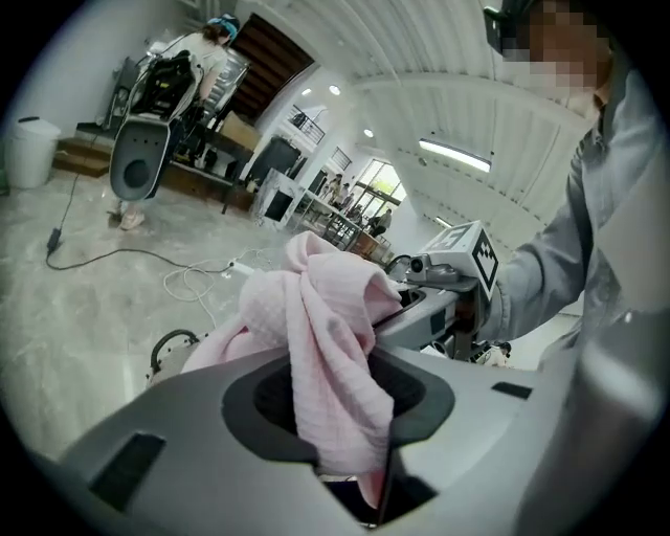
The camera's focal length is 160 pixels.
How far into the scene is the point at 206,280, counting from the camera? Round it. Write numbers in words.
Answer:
Three feet.
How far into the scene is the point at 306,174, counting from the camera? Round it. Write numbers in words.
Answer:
Eight feet.
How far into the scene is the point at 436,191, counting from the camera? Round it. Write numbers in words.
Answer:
Twelve feet.
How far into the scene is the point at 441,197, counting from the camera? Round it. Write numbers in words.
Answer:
Twelve feet.
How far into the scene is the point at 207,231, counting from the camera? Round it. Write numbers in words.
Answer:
Four feet.
